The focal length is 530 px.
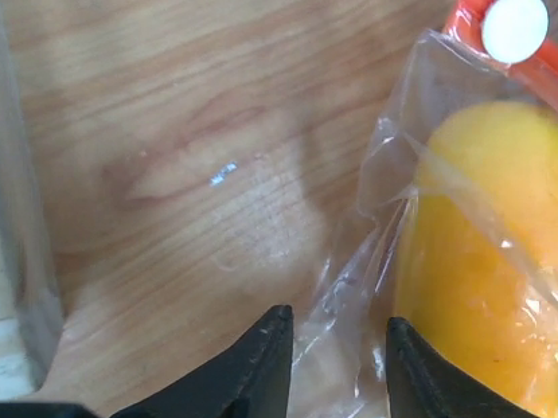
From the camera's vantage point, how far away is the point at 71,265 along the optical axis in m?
0.15

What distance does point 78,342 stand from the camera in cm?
15.1

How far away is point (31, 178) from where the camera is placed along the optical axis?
0.14 metres

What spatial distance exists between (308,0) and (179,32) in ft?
0.13

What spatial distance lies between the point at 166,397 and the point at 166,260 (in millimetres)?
76

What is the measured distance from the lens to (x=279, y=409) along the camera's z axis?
11.5 cm

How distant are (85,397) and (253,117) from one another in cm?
9.4

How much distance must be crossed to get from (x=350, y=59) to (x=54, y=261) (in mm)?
106

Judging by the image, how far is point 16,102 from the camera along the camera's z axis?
140 millimetres

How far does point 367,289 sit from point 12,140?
10.6 cm

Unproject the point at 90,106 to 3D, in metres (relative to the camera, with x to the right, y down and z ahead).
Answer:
(-0.050, -0.027, 0.150)

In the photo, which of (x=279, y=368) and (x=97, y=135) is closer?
(x=279, y=368)

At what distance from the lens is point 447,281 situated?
5.28 inches

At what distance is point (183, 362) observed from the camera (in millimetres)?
159

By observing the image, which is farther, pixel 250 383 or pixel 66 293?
pixel 66 293

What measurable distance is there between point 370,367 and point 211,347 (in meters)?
0.05

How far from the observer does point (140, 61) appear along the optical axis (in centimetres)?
15.3

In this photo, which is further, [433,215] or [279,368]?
[433,215]

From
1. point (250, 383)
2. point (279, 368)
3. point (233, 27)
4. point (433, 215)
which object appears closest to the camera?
point (250, 383)

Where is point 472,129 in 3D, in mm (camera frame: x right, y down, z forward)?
(51, -21, 136)

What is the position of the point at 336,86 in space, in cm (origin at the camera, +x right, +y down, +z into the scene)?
(1.9, -3.8, 16.9)

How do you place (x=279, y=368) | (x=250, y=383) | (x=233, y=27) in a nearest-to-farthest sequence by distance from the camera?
(x=250, y=383)
(x=279, y=368)
(x=233, y=27)

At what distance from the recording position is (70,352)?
0.493ft
